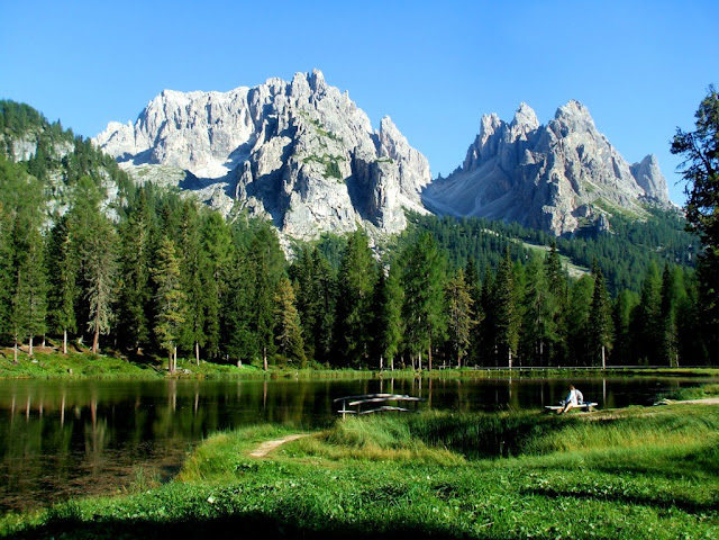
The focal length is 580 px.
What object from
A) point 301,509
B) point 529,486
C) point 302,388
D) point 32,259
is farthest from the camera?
point 32,259

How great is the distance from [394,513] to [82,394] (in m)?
41.3

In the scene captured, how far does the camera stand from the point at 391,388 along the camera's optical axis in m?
55.6

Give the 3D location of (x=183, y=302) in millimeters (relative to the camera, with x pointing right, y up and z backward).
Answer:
(-22661, -4127, -74250)

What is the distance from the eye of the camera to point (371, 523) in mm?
9961

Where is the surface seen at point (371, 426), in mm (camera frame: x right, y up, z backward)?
(521, -6924, -25453)

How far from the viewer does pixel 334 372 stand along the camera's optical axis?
77688mm

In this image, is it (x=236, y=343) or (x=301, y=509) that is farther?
(x=236, y=343)

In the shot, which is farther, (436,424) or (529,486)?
(436,424)

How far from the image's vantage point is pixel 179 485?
49.6 feet

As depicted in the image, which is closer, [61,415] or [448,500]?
[448,500]

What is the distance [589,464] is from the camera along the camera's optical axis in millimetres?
16469

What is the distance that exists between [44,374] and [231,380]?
772 inches

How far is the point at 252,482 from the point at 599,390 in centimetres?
4696

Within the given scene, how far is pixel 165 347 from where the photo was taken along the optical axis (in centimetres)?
6938

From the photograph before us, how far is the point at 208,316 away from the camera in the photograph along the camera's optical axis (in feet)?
253

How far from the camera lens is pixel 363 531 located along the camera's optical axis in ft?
31.0

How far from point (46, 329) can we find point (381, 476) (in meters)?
64.0

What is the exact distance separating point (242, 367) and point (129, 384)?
2206 cm

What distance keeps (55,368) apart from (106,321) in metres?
10.9

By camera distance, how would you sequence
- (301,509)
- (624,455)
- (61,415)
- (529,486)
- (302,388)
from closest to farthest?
(301,509)
(529,486)
(624,455)
(61,415)
(302,388)

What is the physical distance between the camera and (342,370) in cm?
7975

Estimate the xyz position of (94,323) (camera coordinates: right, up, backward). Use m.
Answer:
(-33.35, -6.73, -72.62)
